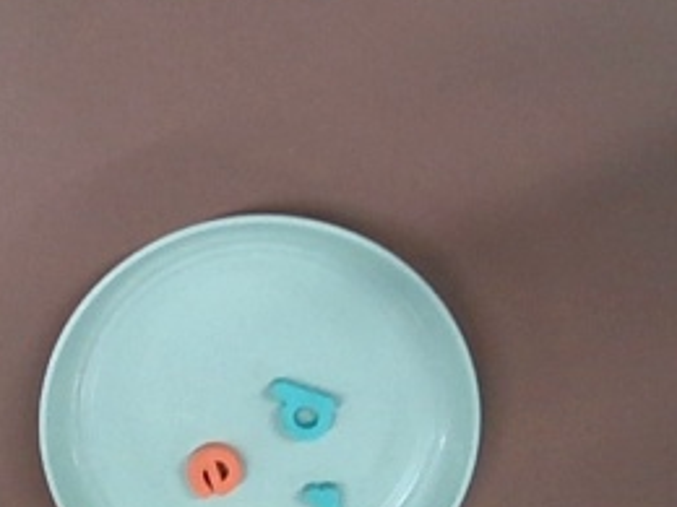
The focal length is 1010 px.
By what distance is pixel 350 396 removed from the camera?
0.475m

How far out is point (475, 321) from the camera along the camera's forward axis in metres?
0.478

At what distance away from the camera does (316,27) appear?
0.442 metres

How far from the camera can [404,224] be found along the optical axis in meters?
0.465

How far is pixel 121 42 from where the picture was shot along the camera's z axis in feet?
1.422

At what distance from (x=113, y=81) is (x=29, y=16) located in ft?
0.149

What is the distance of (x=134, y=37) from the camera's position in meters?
0.433

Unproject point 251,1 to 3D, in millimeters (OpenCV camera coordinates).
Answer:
(-38, -110, 436)

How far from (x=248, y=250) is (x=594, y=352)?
0.171 metres

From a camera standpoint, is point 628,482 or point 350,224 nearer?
point 350,224

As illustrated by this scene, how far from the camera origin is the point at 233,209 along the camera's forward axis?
455mm

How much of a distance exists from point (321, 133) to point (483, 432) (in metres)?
0.163

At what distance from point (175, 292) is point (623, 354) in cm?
21.2

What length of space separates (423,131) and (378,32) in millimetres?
48

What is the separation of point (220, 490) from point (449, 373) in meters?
0.120

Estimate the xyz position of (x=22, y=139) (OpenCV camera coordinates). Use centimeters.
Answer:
(-14.1, -5.1, 43.7)

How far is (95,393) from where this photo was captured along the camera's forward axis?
45.8 cm

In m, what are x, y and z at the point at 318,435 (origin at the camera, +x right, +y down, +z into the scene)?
(-0.010, 0.085, 0.473)

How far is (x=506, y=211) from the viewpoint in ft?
1.538
